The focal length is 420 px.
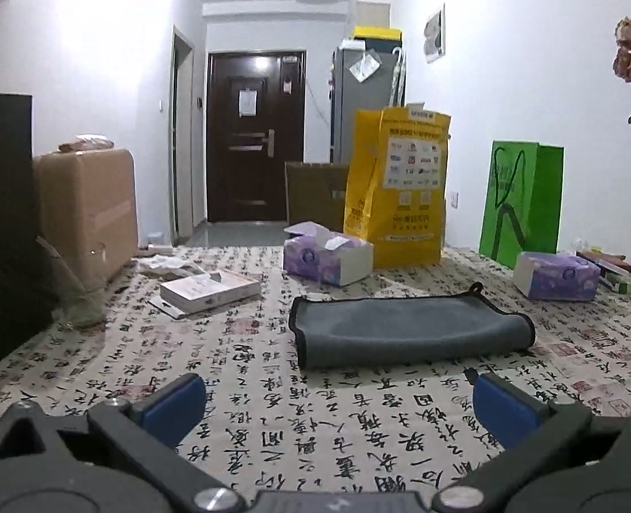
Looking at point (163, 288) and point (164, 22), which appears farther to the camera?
point (164, 22)

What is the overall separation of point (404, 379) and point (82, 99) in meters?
2.876

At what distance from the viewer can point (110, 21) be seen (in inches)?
95.92

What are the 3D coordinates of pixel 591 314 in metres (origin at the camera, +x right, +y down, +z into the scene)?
(0.451, 0.092, 0.576)

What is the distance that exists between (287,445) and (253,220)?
4.772 m

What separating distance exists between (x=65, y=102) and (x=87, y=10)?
27.76 inches

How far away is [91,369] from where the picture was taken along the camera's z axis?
1.351 feet

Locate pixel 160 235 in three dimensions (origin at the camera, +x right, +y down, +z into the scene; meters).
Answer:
(-1.226, -0.173, 3.161)

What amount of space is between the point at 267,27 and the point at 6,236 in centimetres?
494.2

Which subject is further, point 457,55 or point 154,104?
point 154,104

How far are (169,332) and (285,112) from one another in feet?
15.209

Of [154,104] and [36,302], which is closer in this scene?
[36,302]

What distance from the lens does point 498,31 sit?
5.108 ft

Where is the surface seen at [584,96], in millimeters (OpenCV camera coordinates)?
(830, -514, 1046)

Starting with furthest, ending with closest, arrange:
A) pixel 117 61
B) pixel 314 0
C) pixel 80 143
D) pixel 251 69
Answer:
pixel 251 69, pixel 314 0, pixel 117 61, pixel 80 143

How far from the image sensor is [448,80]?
2.242 m

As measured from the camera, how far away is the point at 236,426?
34.3cm

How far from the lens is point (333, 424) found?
0.349 meters

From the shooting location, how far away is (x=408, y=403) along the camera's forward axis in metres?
0.379

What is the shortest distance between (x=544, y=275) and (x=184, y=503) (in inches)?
27.27

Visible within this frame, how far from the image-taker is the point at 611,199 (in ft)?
3.190

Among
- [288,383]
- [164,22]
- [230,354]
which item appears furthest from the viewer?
[164,22]

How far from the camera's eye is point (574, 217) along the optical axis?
3.832 ft
